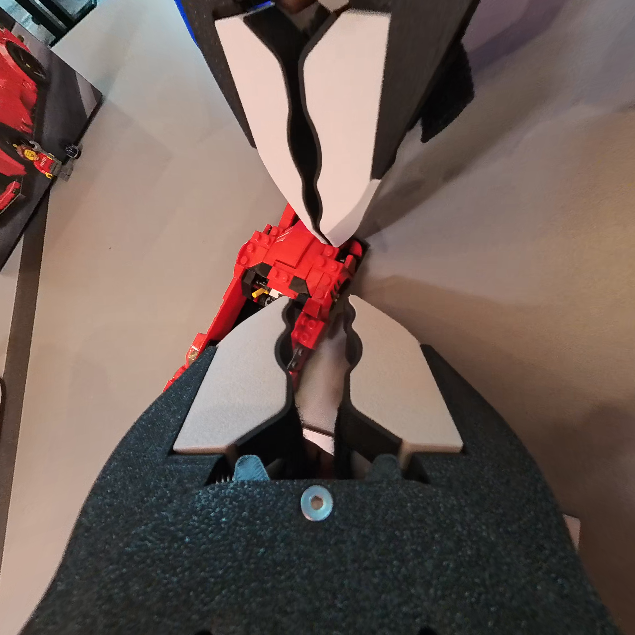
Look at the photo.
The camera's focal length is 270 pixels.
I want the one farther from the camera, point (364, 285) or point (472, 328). point (364, 285)
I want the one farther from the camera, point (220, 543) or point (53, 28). point (53, 28)
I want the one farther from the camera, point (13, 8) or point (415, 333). point (13, 8)
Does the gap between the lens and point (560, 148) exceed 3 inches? yes
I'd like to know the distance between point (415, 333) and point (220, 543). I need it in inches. 4.9 inches
